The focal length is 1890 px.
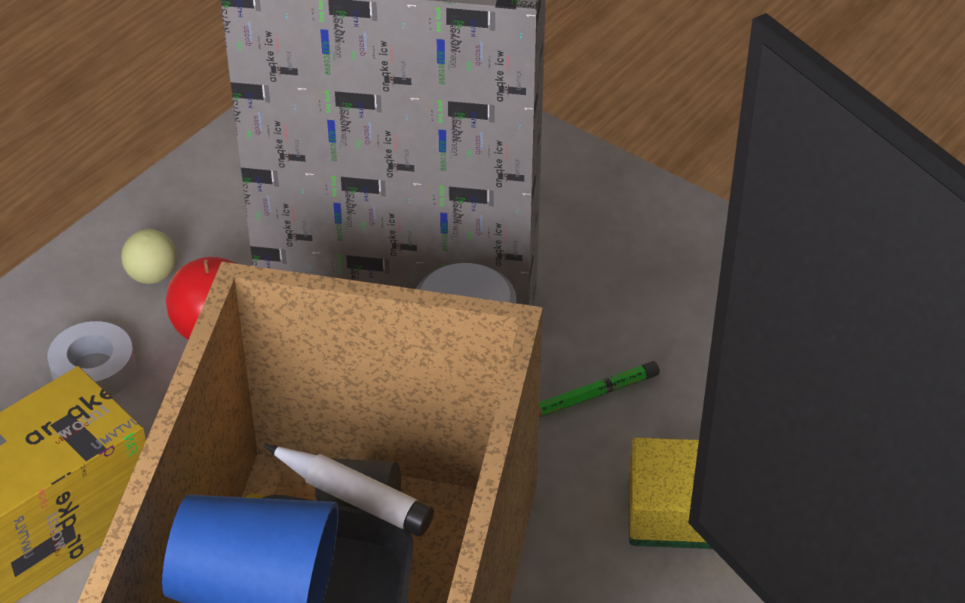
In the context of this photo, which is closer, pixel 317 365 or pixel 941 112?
pixel 317 365

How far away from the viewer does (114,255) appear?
4.628 feet

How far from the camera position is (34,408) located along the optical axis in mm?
1194

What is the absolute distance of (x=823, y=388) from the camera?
92.3 centimetres

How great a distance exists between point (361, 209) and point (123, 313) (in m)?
0.213

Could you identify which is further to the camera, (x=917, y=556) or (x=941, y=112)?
(x=941, y=112)

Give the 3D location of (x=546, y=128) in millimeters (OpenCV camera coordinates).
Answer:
(51, -138, 1513)

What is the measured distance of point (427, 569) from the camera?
1.206 meters

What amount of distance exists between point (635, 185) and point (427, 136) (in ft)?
0.953

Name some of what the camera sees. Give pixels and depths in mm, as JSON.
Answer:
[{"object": "ball", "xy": [148, 256], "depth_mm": 1361}, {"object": "cup", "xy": [249, 550], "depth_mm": 987}]

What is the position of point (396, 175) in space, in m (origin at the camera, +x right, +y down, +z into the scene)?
(-0.057, -0.083, 1.247)

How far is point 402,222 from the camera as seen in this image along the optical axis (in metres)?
1.277

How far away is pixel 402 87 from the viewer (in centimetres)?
119.3

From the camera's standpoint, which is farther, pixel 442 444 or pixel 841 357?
pixel 442 444

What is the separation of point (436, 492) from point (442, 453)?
0.032m

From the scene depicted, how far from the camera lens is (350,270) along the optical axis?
1317mm

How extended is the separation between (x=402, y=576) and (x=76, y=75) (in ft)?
6.615

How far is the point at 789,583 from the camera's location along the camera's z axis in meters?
1.034
